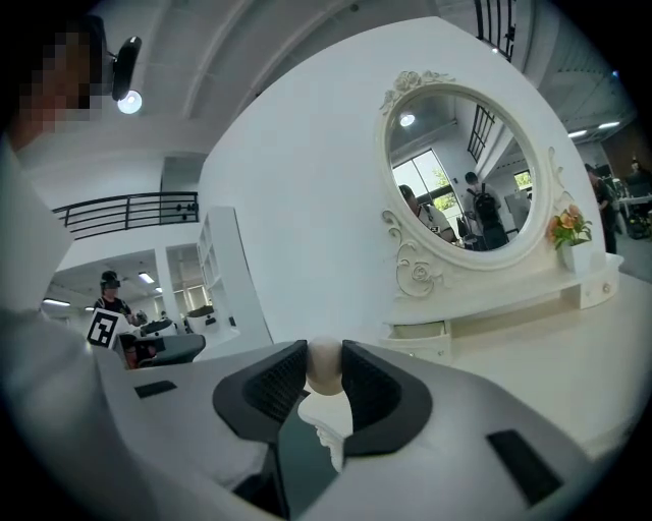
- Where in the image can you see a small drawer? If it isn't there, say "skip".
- <418, 341>
